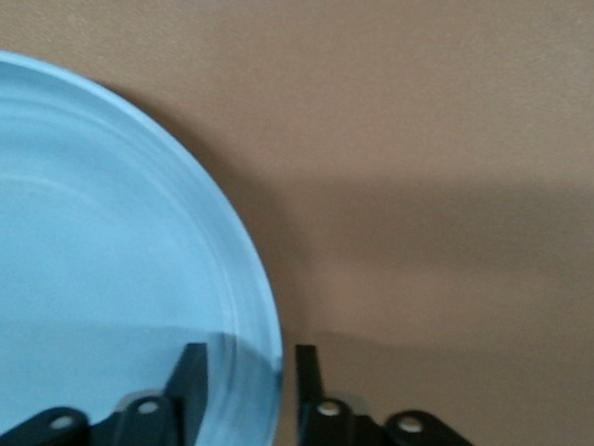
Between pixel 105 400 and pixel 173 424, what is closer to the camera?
pixel 173 424

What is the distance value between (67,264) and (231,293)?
0.059 metres

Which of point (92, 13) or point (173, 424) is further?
point (92, 13)

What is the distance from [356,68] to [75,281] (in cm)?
12.1

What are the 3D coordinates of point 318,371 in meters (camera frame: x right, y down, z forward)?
(0.006, 0.044, 0.141)

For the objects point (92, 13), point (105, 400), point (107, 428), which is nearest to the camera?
point (107, 428)

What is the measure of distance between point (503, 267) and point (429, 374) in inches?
1.87

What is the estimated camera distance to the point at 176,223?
0.507 ft

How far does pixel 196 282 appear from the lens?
16.0 cm

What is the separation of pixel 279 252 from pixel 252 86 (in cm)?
5.7

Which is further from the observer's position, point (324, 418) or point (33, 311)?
point (33, 311)

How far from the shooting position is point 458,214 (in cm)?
16.3

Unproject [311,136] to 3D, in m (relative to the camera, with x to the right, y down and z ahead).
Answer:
(0.005, -0.029, 0.158)

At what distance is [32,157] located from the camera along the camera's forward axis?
0.498 ft

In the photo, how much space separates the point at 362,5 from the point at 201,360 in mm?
126

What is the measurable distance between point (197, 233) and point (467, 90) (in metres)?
0.101

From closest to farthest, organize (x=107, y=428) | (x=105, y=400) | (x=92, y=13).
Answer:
1. (x=107, y=428)
2. (x=92, y=13)
3. (x=105, y=400)

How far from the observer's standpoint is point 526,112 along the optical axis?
0.156 meters

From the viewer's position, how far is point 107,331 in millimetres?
167

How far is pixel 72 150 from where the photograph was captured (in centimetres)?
15.0

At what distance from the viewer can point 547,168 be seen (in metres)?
0.160

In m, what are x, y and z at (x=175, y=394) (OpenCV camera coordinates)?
(-0.033, 0.046, 0.128)

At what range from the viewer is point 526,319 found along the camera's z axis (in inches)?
6.75
